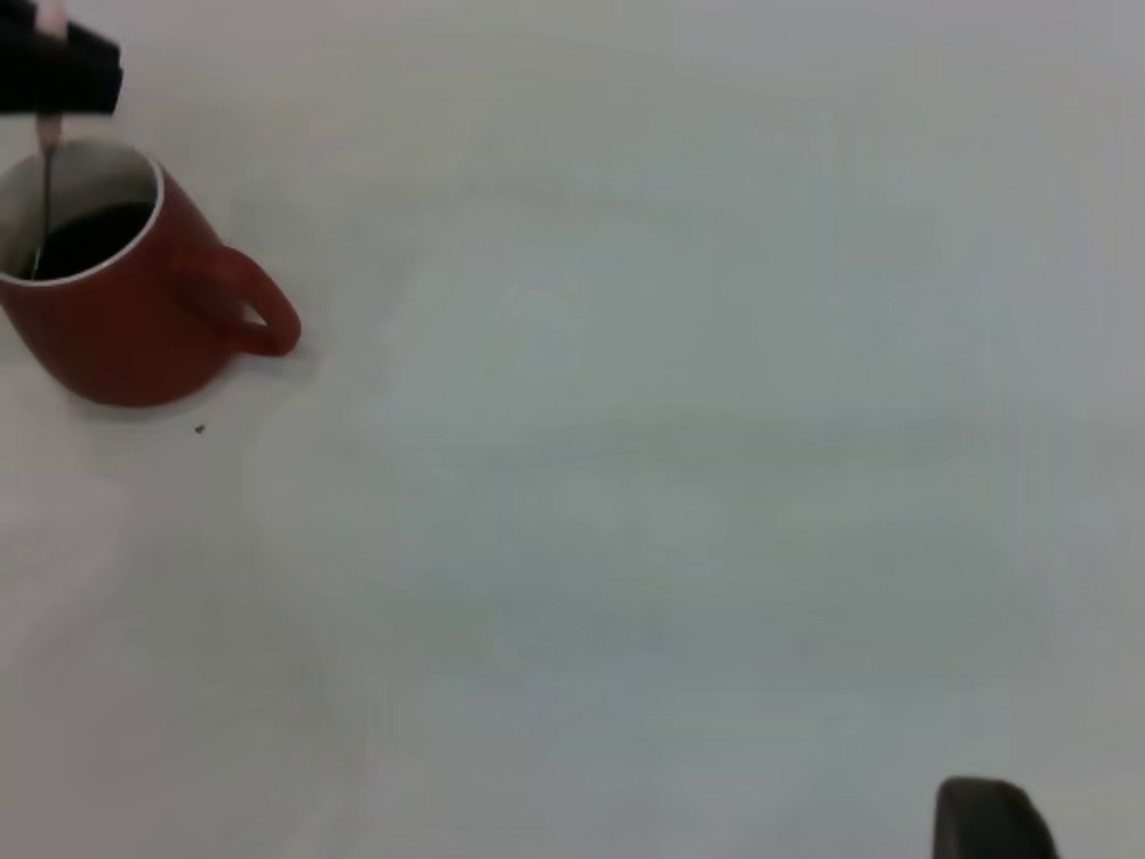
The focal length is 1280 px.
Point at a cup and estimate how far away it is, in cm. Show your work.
Pixel: (118, 297)
Edge pixels: (43, 364), (199, 211)
Size in the image = sqrt((199 - 43)^2 + (364 - 211)^2) = 219 px
Actual size ≈ 9.5 cm
Depth = focal length * actual size / size in the image = 1280 * 9.5 / 219 = 55.5 cm
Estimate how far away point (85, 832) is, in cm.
49.7
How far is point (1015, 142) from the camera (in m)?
0.666
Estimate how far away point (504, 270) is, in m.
0.634
